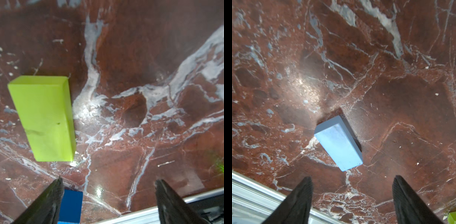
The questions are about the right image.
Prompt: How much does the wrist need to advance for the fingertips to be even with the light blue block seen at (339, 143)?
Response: 4.0cm

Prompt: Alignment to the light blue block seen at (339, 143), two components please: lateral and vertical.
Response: 1.4cm to the left, 0.2cm up

